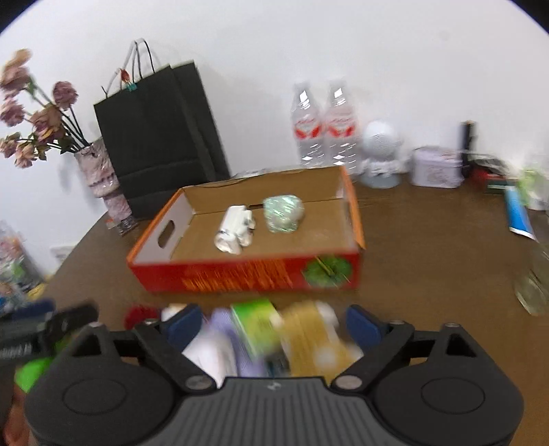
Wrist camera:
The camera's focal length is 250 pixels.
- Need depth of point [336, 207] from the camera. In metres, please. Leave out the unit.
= 0.454
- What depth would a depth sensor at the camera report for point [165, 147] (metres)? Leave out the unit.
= 0.464
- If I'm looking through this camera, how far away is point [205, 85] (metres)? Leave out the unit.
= 0.469
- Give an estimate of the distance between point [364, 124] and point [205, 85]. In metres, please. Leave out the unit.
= 0.355
